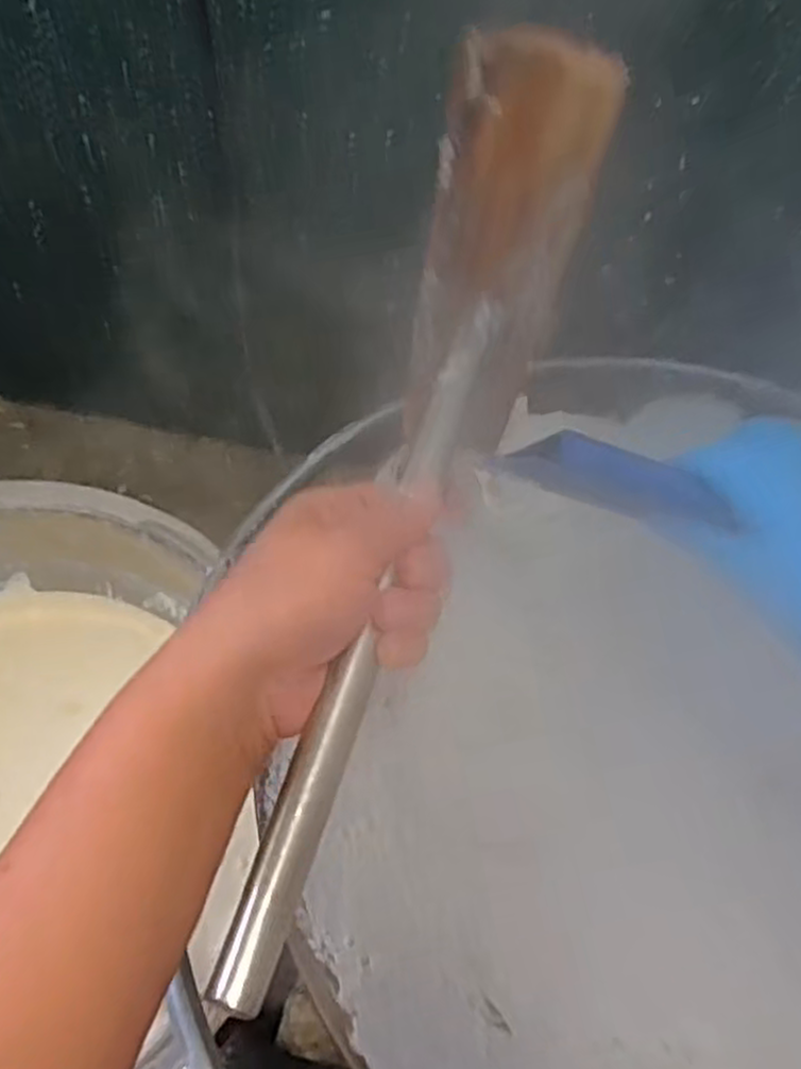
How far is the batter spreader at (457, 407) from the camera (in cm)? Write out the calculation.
Endpoints: (556, 30), (236, 1017)
Real size ≈ 35.6 cm
Apparent size = sqrt((556 - 236)^2 + (1017 - 30)^2) = 1038 px
Focal length ≈ 810 px
Depth = focal length * real size / apparent size = 810 * 35.6 / 1038 = 27.8 cm
